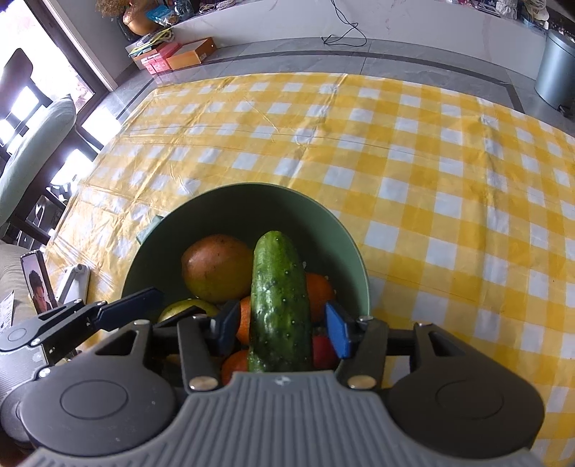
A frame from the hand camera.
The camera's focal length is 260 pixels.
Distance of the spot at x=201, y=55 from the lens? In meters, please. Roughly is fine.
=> Maybe 1.45 meters.
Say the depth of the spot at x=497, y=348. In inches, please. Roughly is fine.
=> Maybe 7 inches.
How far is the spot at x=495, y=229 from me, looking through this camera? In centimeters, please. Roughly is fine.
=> It's about 22 centimeters away.
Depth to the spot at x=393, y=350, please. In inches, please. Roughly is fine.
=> 3 inches or so.
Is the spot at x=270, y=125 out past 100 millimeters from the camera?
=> yes
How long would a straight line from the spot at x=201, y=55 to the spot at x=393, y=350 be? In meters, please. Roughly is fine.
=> About 1.98 meters, straight-line.
